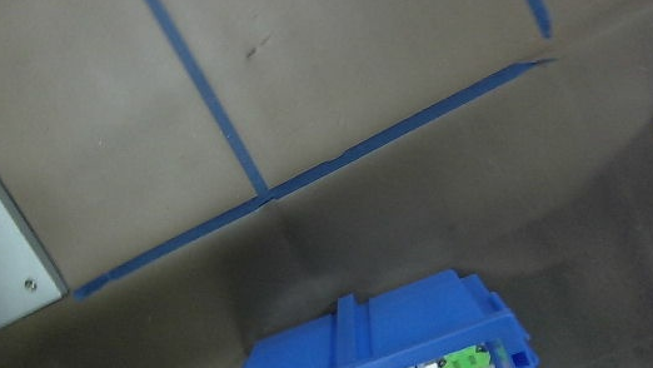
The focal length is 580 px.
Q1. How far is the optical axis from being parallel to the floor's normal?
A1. 9 deg.

